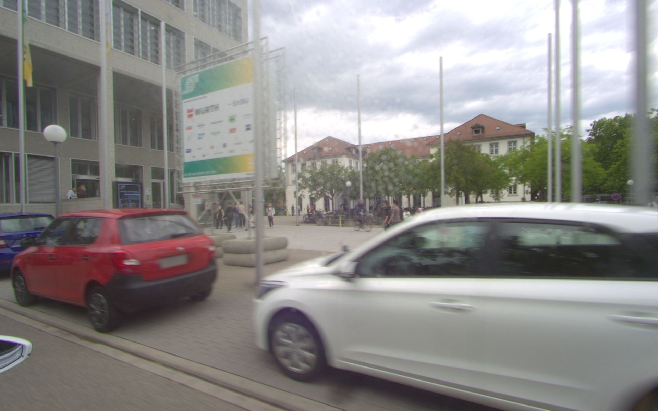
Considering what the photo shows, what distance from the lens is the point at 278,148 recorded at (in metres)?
8.97

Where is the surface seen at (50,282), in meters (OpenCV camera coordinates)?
(-4.04, 0.99, 4.87)

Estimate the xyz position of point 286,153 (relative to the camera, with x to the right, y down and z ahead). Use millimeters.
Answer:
(-1135, -1490, 8884)

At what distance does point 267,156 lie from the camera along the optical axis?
9200 mm

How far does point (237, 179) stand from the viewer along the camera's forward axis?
9.75 metres

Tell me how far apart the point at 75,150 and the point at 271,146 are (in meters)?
20.1

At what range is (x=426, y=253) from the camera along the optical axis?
3.74 m

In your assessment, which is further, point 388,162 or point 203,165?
point 388,162

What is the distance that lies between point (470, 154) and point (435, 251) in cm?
2260

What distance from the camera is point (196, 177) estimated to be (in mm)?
9664

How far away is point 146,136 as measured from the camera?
26.2m

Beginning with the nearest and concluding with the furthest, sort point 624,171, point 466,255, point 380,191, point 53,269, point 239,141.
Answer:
point 466,255, point 53,269, point 239,141, point 380,191, point 624,171

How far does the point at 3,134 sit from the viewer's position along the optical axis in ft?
62.6

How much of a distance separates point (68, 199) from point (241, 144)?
18836 mm

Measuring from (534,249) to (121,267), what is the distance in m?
4.58

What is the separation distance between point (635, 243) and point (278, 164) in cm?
788

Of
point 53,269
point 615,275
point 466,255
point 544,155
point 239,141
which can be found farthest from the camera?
point 544,155

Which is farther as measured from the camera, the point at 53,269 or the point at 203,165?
the point at 203,165

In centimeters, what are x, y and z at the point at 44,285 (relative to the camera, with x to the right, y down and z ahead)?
(-426, 106, 502)

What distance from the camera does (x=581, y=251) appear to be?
306 cm

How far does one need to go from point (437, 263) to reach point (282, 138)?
20.9 feet

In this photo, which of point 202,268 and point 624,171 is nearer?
point 202,268

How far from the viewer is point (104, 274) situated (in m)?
4.15
